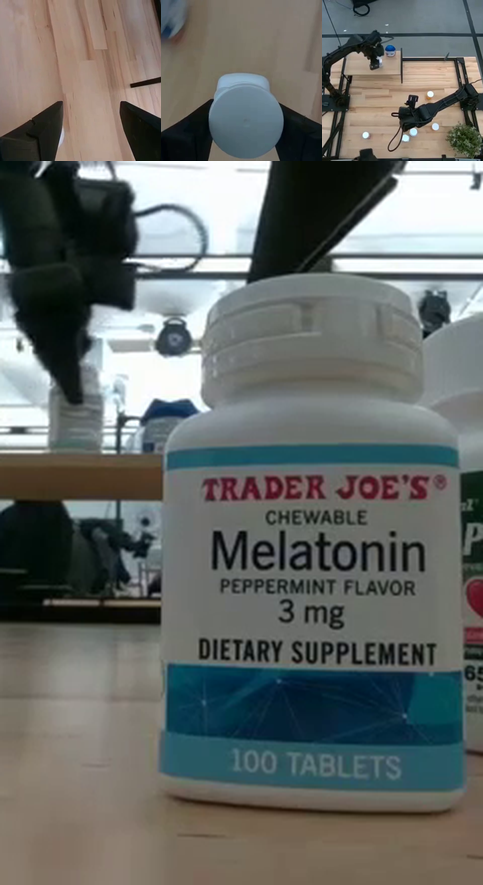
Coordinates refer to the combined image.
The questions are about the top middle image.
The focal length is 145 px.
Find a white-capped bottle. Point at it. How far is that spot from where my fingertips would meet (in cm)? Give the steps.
Where the fingertips would meet: pixel (243, 107), depth ~ 11.0 cm
White-capped bottle: pixel (245, 115), depth ~ 7.6 cm
Forward = object depth - fingertip depth = 7.6 - 11.0 = -3.4 cm
Right of the fingertips ~ -0.2 cm
Down from the fingertips ~ -0.1 cm
Distance = sqrt(forward**2 + right**2 + down**2) = sqrt((-3.4)**2 + (-0.2)**2 + (-0.1)**2) = 3.4 cm
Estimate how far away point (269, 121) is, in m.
0.076
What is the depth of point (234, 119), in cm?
7.6
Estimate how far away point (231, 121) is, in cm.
7.6
